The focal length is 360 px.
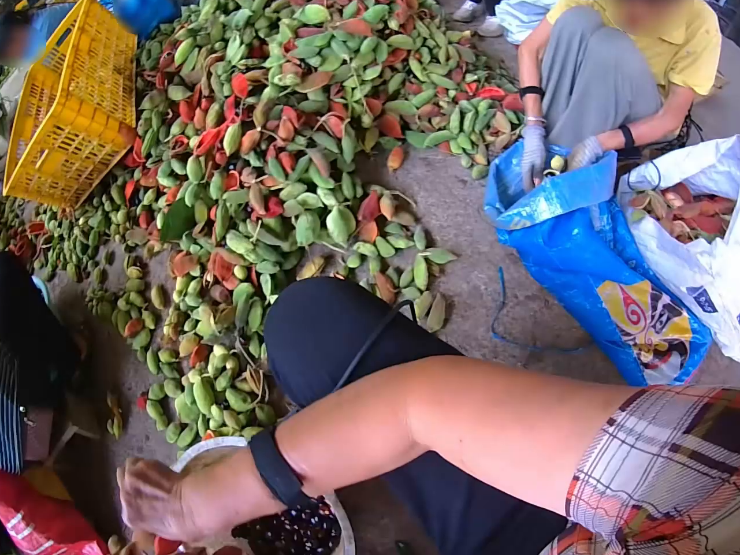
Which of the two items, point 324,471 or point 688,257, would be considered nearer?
point 324,471

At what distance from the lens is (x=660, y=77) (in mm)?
521

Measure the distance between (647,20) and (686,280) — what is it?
0.575 meters

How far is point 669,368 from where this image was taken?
61.9 cm

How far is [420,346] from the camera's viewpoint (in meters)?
0.333

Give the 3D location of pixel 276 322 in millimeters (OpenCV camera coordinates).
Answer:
(-90, 43, 333)

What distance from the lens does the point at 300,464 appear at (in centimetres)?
23.0

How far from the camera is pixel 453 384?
0.221 metres

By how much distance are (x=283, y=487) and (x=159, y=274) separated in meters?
0.865

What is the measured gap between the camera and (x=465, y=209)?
909mm

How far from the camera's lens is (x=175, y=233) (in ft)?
2.602

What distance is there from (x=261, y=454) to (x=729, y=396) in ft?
0.939

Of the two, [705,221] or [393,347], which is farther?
[705,221]

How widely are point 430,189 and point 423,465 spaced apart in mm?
780

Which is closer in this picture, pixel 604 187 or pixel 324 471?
pixel 324 471

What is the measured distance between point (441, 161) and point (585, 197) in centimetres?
48.2

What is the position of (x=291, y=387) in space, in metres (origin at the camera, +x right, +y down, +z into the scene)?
(-0.077, 0.105, 0.326)

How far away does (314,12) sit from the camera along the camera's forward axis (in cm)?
73.4

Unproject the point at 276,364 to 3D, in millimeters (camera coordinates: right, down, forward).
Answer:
(-93, 84, 333)

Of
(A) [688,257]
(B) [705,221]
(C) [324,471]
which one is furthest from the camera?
(B) [705,221]

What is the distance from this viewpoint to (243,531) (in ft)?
1.803

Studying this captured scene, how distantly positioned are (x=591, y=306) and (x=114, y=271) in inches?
50.91

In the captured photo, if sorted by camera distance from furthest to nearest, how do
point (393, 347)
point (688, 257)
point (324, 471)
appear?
point (688, 257)
point (393, 347)
point (324, 471)
